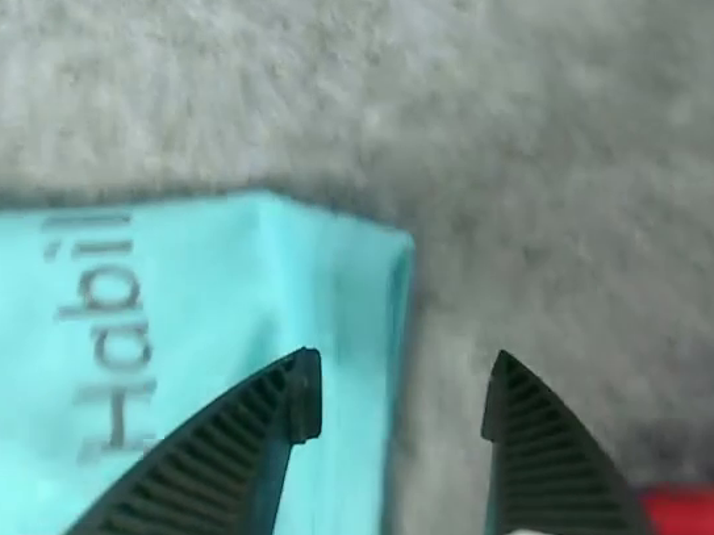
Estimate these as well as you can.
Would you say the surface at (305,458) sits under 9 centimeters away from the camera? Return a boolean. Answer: false
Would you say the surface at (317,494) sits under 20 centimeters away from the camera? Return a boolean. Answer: true
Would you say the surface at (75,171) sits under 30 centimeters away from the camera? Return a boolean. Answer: true
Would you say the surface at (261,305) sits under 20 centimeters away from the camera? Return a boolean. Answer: true
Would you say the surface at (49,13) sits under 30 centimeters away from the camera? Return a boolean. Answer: true
